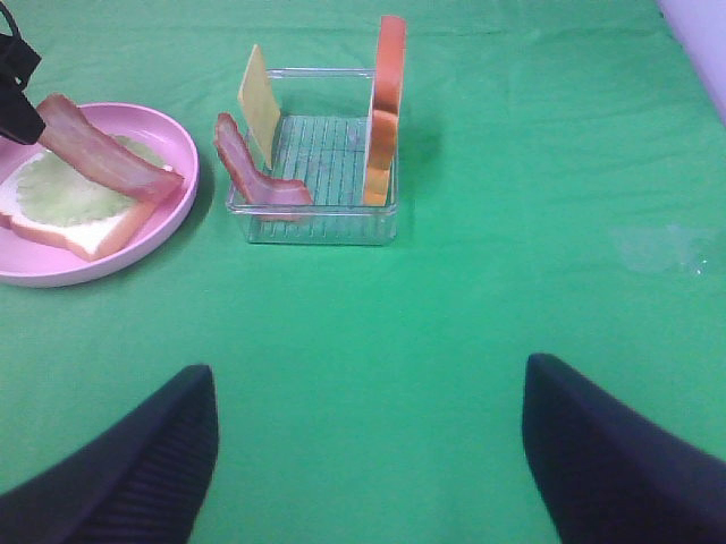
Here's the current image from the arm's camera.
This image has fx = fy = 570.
Laterally, the bacon at 89,150 lies away from the gripper tips by 21.1 cm to the left.
Counting only the direction the gripper points, the bacon at 89,150 is ahead of the jaw tips by 35.9 cm.
